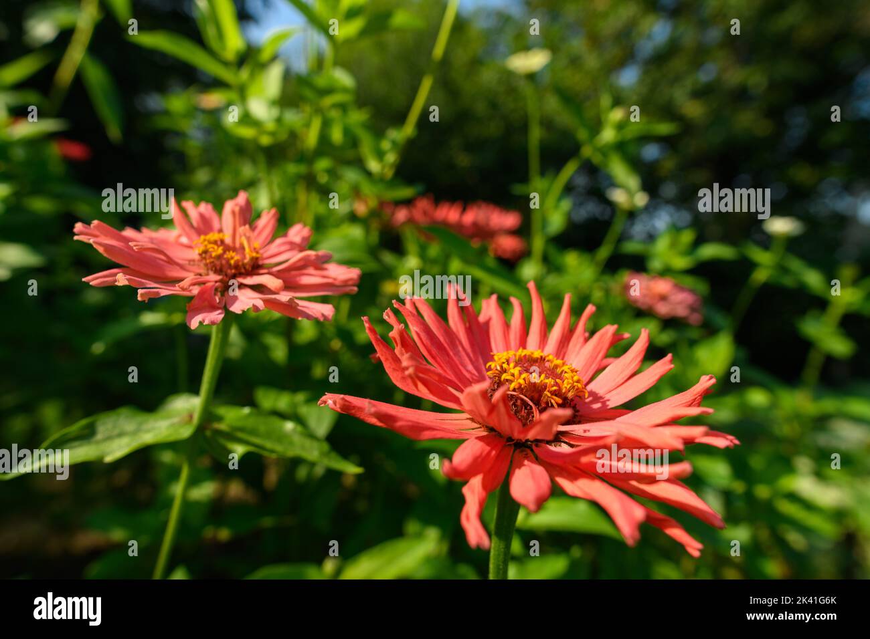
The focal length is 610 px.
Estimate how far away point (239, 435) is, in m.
0.17
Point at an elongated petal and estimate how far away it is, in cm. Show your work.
Position in the image: (403, 417)
Edges: (318, 402), (480, 433)
Apparent span = √((480 - 318)² + (433 - 402)²) = 165 px
True span ≈ 3.7 cm
Depth = focal length · true span / apparent span = 610 · 3.7 / 165 = 13.7 cm
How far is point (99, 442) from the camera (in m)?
0.17
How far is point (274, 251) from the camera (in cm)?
18.9
